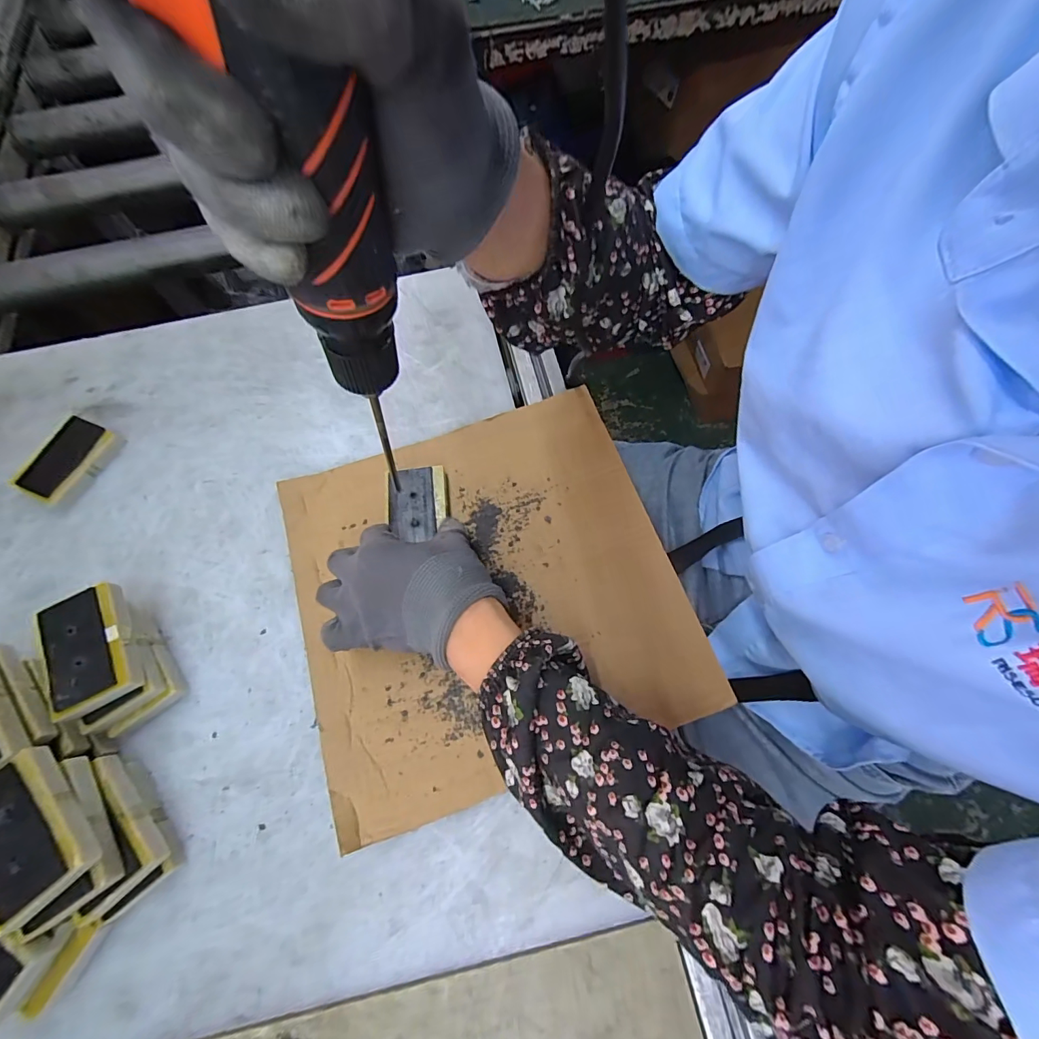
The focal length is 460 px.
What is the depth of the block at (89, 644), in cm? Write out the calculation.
Edges: (76, 593), (99, 708)
Real size ≈ 8.2 cm
Size in pixels = √((99 - 76)² + (708 - 593)²) = 117 px
Distance = focal length × real size / size in pixels = 460 × 8.2 / 117 = 32.2 cm
